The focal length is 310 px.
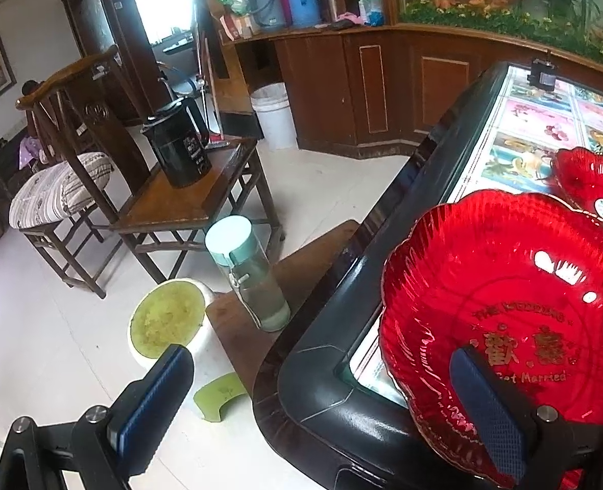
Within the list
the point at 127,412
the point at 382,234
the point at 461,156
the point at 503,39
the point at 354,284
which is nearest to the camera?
the point at 127,412

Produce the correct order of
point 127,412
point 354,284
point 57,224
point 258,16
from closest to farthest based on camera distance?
point 127,412 < point 354,284 < point 57,224 < point 258,16

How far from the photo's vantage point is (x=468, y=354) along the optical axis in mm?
93

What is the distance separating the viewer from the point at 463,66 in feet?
3.576

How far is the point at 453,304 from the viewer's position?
19.1 centimetres

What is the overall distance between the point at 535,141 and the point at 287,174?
144.6cm

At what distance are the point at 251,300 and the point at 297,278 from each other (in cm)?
14.8

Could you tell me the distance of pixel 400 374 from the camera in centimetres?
12.6

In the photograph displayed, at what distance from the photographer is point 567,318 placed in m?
0.157

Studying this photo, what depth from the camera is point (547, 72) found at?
403 millimetres

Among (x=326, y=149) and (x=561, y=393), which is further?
(x=326, y=149)

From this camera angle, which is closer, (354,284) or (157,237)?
(354,284)

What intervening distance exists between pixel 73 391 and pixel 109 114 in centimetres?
111.5

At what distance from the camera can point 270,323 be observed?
0.482 metres

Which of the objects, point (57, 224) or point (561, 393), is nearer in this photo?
point (561, 393)

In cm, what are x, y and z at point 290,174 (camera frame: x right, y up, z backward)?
(-6.3, 38.3, -167.9)

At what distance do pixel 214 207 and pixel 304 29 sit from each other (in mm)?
1123

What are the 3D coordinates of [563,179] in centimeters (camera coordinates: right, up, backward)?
(25.9, 6.9, -22.8)

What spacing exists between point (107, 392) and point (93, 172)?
87.5 centimetres

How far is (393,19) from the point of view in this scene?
3.696ft

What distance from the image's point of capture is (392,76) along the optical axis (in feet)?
4.384

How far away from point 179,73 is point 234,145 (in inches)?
122.04

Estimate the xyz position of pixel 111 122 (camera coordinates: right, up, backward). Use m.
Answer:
(-0.620, 0.398, -0.832)
